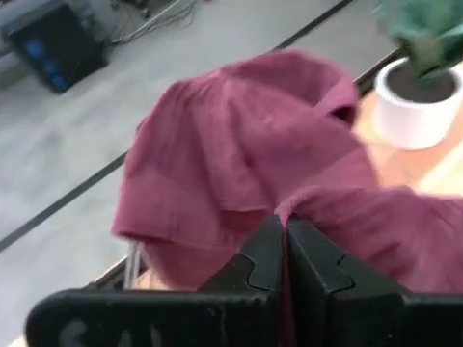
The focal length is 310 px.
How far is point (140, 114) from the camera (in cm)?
201.3
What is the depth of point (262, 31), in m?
2.276
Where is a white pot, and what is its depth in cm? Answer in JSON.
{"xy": [411, 123], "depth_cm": 37.1}
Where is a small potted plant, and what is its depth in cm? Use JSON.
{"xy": [437, 29], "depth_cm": 29.3}
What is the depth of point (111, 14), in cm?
276.1
